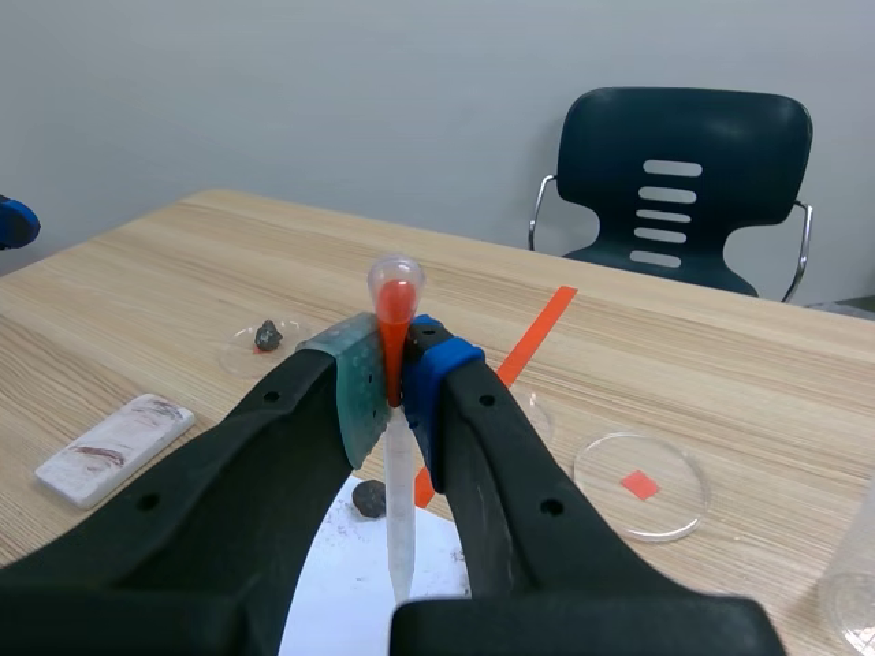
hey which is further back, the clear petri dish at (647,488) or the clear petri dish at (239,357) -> the clear petri dish at (239,357)
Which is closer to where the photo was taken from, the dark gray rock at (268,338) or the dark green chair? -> the dark gray rock
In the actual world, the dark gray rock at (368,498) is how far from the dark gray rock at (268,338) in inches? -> 9.1 in
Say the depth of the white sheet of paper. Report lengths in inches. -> 12.6 in
